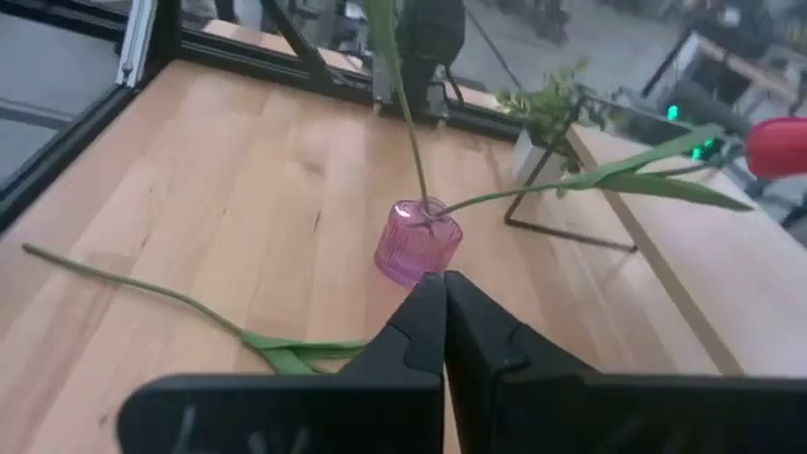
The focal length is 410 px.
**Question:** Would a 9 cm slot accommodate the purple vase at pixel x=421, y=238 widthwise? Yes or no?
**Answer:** yes

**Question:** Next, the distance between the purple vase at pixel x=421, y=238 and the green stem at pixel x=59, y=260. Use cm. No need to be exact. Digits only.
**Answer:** 28

